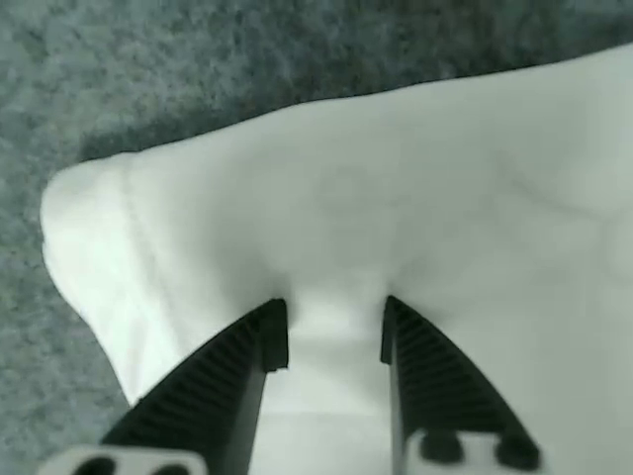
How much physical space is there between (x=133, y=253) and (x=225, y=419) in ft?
0.150

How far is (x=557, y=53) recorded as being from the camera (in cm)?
10.2

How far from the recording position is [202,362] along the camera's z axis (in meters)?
0.100

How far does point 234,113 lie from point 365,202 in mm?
39

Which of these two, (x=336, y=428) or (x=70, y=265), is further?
(x=336, y=428)

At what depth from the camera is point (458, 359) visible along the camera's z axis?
0.327 ft

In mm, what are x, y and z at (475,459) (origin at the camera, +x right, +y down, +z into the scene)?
(25, 35, 71)

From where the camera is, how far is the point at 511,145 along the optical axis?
0.109 m

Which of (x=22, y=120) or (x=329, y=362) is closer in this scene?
(x=22, y=120)

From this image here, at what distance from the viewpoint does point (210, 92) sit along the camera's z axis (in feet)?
0.343

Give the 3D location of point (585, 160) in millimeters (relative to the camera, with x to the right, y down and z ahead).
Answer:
(66, -19, 110)

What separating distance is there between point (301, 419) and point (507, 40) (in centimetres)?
11.5

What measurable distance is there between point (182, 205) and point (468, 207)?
0.072 metres

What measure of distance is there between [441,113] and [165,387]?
8.7cm

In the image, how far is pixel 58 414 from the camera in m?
0.135

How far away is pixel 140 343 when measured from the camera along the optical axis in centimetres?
11.6

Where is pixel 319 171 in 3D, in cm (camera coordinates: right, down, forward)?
(0.1, -1.7, 11.1)

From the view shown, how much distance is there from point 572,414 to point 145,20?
0.515 ft

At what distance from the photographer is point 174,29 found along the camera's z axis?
0.100 meters

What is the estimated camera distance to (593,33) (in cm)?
10.1

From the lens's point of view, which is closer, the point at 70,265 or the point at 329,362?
the point at 70,265
